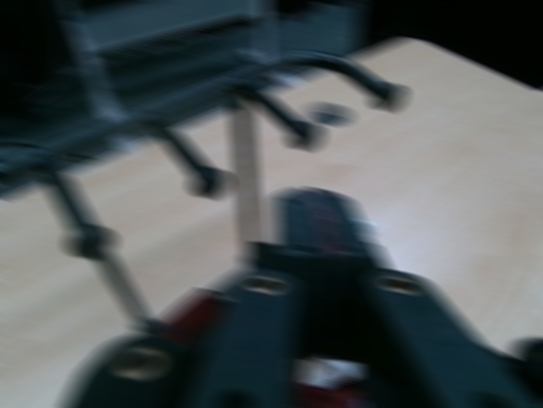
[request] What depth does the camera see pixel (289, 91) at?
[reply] around 0.518 m
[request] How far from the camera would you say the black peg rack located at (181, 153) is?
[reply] around 0.146 m
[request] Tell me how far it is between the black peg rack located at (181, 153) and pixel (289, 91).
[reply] around 0.399 m
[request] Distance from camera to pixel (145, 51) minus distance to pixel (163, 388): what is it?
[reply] around 1.855 m
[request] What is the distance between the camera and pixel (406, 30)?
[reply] around 1.393 m
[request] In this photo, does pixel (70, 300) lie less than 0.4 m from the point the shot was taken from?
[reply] yep
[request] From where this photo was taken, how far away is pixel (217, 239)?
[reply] around 0.357 m
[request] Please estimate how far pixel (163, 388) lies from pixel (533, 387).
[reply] around 0.050 m
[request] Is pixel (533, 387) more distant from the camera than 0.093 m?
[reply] nope
